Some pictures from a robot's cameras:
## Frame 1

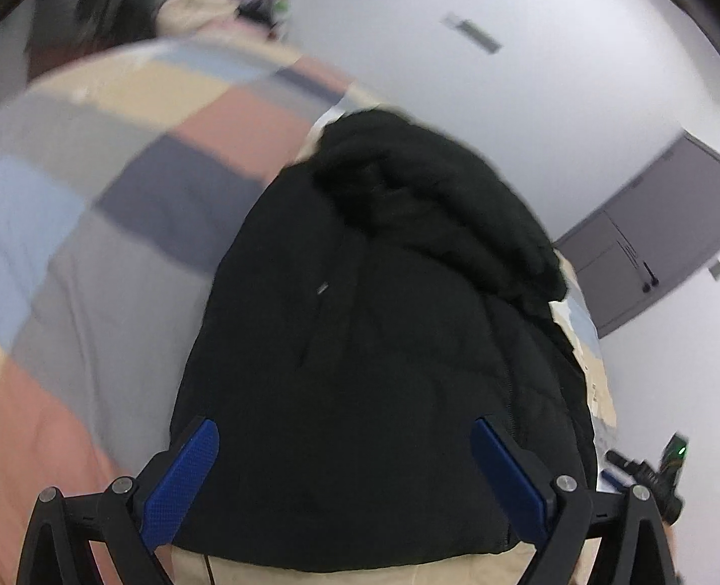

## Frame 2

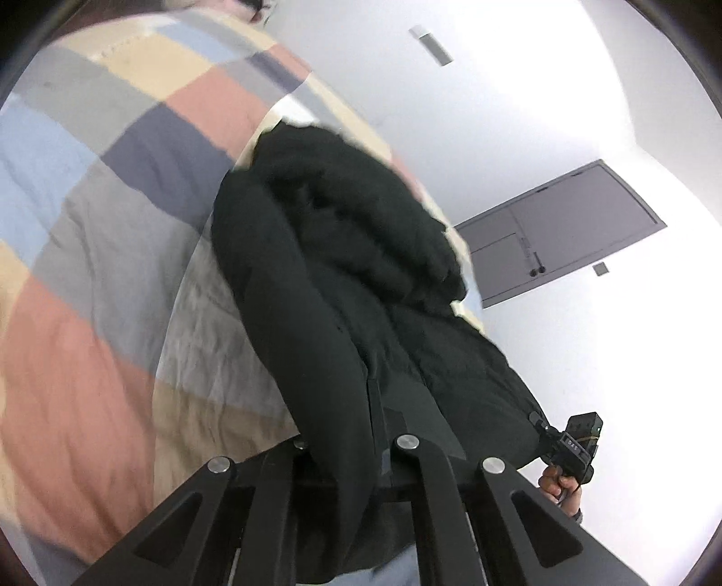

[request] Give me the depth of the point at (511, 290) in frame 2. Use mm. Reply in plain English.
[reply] 1618 millimeters, roughly.
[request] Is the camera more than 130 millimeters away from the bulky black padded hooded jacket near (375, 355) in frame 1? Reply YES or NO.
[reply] YES
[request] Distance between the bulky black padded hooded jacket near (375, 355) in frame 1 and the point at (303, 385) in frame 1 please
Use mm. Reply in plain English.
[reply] 70 millimeters or so.
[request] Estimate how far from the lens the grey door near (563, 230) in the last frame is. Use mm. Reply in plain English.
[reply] 1487 millimeters from the camera.
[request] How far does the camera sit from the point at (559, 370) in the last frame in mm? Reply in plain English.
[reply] That's 1190 millimeters.
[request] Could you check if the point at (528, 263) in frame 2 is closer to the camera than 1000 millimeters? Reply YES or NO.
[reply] NO
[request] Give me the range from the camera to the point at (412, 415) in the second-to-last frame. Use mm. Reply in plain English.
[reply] Maybe 223 millimeters.
